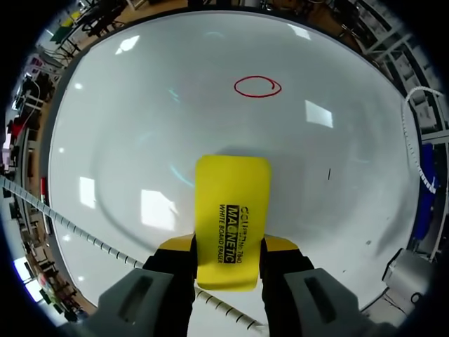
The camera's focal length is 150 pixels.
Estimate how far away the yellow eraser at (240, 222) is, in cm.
9.4
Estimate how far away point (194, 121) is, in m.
0.122
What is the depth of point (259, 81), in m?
0.123
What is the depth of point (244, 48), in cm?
12.3
